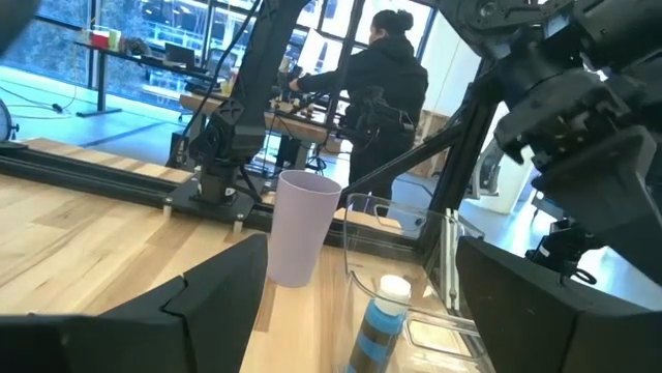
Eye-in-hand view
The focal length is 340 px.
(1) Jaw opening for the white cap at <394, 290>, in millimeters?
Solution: 25 mm
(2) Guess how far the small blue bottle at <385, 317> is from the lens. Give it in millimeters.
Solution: 269 mm
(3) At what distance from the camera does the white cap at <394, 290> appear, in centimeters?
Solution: 27.0 cm
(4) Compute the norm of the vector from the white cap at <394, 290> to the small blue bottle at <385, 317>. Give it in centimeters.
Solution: 2.3 cm
